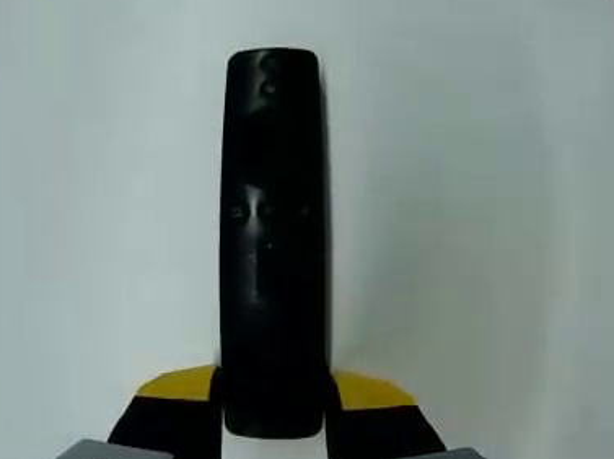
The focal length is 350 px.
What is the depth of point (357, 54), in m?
0.143
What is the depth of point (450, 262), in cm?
12.7
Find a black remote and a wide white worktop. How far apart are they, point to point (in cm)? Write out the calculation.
Black remote: at (272, 235), depth ~ 11.6 cm
Wide white worktop: at (476, 186), depth ~ 13.2 cm
Gap in the image plane ~ 8.9 cm
Depth gap = 13.2 - 11.6 = 1.6 cm
Total distance = sqrt(gap in the image plane**2 + depth gap**2) = sqrt(8.9**2 + 1.6**2) = 9.0 cm
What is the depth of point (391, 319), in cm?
12.4
